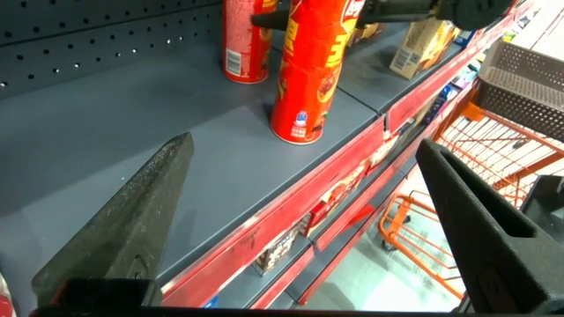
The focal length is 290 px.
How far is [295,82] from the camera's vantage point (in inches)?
11.18

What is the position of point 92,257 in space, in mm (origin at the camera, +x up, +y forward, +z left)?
(-23, 68, 45)

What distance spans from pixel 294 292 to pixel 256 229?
32.95 inches

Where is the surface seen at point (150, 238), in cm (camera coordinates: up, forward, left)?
(-2.3, 8.7, 4.0)

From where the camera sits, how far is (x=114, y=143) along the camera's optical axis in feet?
0.96

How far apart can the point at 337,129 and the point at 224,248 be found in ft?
0.70

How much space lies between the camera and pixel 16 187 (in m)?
0.24

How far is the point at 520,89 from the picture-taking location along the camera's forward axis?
2.789ft

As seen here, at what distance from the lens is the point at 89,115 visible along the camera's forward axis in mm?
316

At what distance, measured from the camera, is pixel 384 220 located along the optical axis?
1.46 meters

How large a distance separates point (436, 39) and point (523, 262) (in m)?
0.49

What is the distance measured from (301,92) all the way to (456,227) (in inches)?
8.51

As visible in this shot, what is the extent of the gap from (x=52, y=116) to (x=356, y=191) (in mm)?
781

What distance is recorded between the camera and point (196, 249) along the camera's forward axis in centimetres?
23.5

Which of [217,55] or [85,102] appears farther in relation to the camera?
[217,55]

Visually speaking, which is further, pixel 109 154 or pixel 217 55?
pixel 217 55

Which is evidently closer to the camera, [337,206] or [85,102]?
[85,102]

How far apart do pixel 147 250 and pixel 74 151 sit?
25.5 cm

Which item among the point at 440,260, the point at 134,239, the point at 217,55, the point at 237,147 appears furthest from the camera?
the point at 440,260

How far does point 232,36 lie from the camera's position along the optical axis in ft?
1.19

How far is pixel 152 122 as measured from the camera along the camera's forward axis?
0.32 meters

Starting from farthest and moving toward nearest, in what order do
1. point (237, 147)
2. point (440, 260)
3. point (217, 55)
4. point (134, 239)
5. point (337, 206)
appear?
point (440, 260) > point (337, 206) > point (217, 55) > point (237, 147) > point (134, 239)

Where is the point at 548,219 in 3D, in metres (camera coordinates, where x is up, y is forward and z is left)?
(-0.094, 0.463, -0.434)
